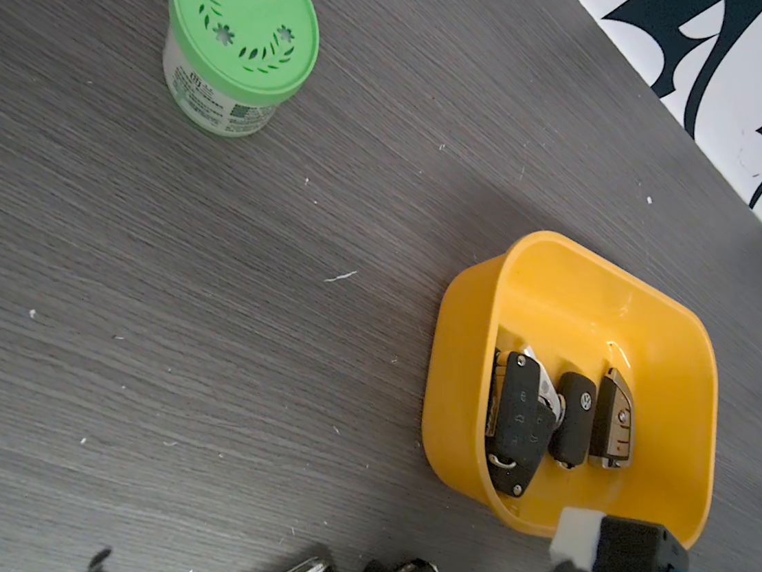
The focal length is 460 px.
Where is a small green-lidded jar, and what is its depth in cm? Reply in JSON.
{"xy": [241, 40], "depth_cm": 20.7}
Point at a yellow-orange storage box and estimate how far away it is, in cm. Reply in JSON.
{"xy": [461, 339], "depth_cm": 27.1}
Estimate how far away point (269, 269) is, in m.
0.260
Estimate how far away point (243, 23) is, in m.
0.208
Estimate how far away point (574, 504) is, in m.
0.356
